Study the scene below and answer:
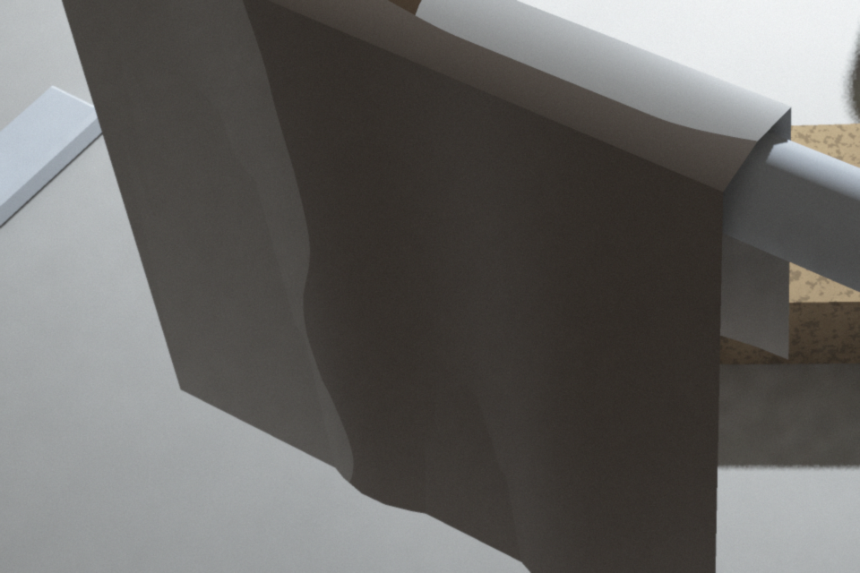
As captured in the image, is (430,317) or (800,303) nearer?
(430,317)

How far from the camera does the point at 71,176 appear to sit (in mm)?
686

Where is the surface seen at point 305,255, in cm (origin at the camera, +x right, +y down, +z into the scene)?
(-3.2, -0.8, 44.5)

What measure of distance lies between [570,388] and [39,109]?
36.0cm

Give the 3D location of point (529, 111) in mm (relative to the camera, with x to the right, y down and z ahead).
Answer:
(20, -35, 347)

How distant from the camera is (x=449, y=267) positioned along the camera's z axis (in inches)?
16.16

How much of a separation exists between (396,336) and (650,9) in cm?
30.7

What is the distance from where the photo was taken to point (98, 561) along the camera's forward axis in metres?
0.569

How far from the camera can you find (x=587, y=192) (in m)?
0.353

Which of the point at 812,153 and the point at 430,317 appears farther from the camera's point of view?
the point at 430,317

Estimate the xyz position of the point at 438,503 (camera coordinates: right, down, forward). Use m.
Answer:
(0.002, 0.063, 0.500)

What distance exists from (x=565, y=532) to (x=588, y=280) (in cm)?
10.4

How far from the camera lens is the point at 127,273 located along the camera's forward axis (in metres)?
0.649

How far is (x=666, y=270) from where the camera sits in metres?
0.355

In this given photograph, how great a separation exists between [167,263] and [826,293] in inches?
8.45

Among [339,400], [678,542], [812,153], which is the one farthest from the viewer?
[339,400]

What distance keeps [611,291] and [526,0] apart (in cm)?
37.0

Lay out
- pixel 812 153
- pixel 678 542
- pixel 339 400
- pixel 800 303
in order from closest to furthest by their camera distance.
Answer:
pixel 812 153 < pixel 678 542 < pixel 339 400 < pixel 800 303

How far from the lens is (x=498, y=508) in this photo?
48.1 centimetres

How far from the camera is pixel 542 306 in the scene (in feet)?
1.285

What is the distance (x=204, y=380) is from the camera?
53.6 cm

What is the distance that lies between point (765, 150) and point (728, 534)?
24.0 cm

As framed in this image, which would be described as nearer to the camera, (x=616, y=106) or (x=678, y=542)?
(x=616, y=106)
